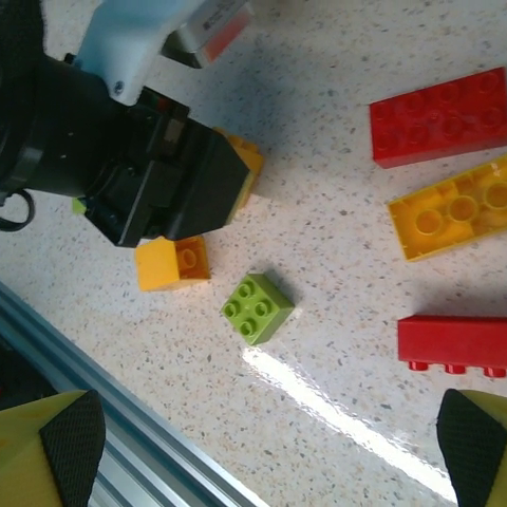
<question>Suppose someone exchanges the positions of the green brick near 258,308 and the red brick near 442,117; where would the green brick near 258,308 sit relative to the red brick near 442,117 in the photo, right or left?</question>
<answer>right</answer>
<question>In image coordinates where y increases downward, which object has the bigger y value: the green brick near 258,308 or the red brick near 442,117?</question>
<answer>the green brick</answer>
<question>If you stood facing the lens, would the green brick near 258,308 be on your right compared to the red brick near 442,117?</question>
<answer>yes</answer>
